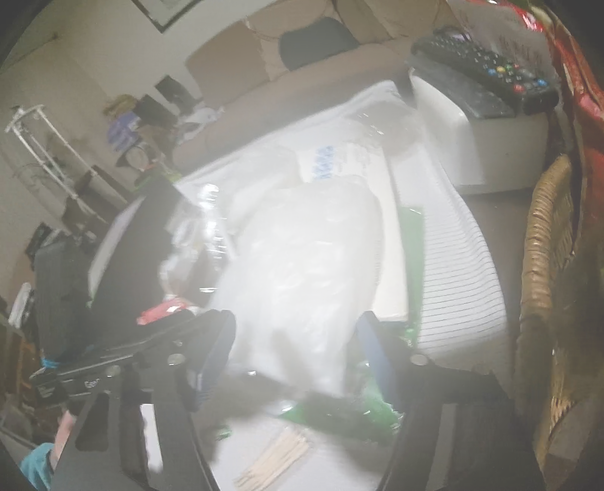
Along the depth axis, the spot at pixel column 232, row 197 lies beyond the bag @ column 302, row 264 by 8 centimeters.
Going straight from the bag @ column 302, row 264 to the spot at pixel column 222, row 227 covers 12 centimeters.
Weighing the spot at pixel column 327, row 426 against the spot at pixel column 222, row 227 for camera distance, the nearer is the spot at pixel column 327, row 426.
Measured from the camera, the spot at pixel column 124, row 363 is 9 centimeters away.
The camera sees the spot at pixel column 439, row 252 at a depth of 17 centimeters.
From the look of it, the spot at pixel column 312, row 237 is 17 centimeters from the camera.
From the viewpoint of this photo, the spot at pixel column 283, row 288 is 16 centimeters away.
